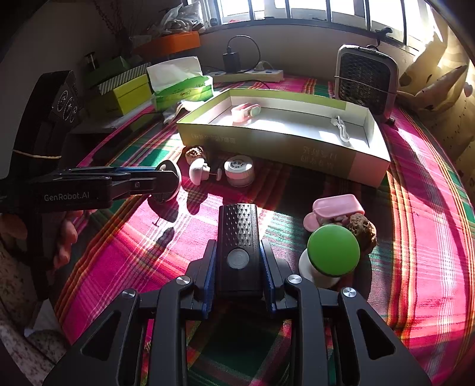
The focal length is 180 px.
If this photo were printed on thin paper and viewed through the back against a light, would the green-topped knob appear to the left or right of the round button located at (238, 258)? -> left
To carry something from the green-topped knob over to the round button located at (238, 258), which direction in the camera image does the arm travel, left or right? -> left
